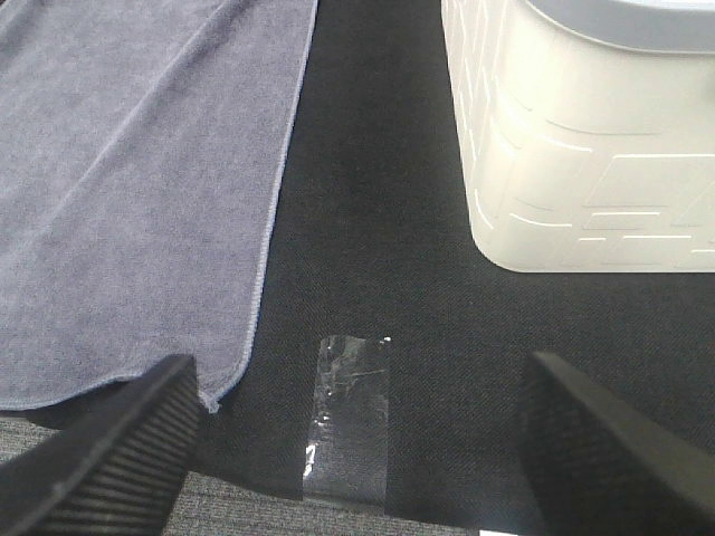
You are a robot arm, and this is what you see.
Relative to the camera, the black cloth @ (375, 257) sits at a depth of 38 centimeters.
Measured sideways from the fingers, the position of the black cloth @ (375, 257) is 2 centimeters to the right.
